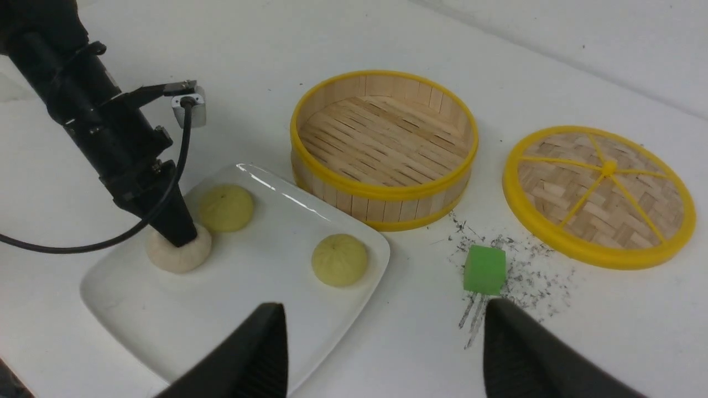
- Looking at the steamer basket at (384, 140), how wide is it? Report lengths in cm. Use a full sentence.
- The steamer basket at (384, 140) measures 22.4 cm across.
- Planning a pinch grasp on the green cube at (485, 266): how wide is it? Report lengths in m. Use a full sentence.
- The span of the green cube at (485, 266) from edge to edge is 0.040 m.
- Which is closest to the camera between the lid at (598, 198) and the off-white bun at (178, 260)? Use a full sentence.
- The nearer to the camera, of the lid at (598, 198) and the off-white bun at (178, 260), is the off-white bun.
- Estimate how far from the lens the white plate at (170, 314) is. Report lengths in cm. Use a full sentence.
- The estimated depth of the white plate at (170, 314) from the camera is 47.7 cm.
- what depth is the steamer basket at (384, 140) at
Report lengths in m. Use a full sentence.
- The estimated depth of the steamer basket at (384, 140) from the camera is 0.627 m.
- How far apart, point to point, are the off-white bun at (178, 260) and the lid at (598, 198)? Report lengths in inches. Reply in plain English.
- Straight-line distance, the off-white bun at (178, 260) to the lid at (598, 198): 18.0 in.
